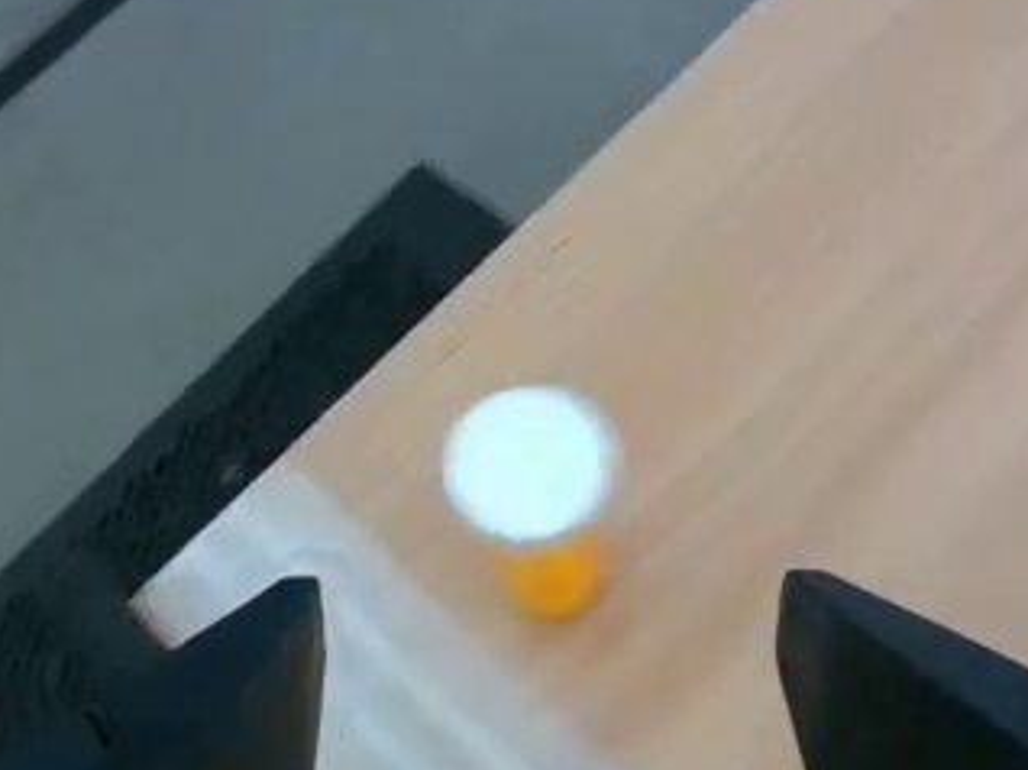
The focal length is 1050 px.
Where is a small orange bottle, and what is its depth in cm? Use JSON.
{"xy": [531, 457], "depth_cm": 17.0}
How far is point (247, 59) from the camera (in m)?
1.651
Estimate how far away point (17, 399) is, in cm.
145.6
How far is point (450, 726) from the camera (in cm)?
21.4
